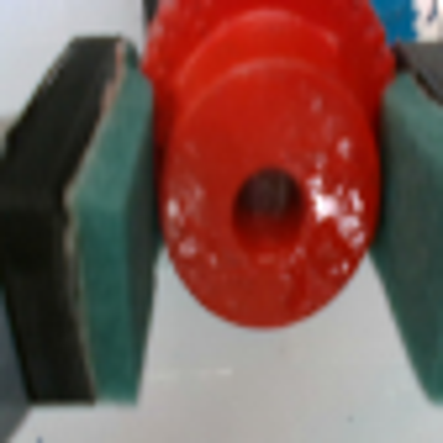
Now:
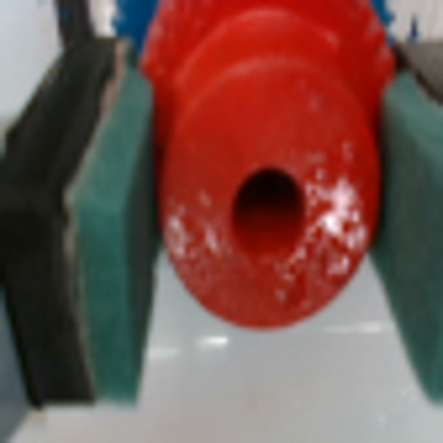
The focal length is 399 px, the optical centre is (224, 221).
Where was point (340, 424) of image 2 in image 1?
[356, 416]
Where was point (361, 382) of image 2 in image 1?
[376, 375]
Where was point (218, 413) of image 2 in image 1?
[240, 413]
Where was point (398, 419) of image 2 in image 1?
[410, 408]
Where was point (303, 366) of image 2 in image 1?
[321, 363]
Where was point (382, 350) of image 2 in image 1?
[395, 344]
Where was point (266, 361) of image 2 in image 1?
[286, 360]
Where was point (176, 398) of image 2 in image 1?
[199, 400]
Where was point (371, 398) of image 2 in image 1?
[385, 389]
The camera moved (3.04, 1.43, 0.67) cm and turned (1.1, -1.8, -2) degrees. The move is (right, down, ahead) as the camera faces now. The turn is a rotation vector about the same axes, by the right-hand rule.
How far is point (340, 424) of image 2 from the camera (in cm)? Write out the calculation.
Match in image 1: (356, 416)
Lens distortion: too large to triangulate
Estimated depth ≈ 42.6 cm
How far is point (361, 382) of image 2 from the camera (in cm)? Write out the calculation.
Match in image 1: (376, 375)
Lens distortion: too large to triangulate
Estimated depth ≈ 40.7 cm
